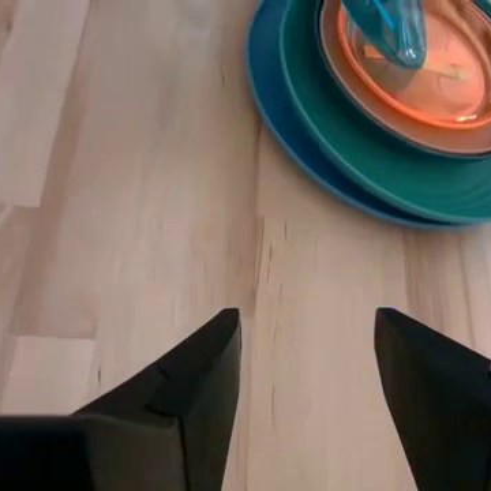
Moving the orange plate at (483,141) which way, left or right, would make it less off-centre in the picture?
left
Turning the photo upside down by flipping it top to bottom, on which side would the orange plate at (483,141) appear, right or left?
right
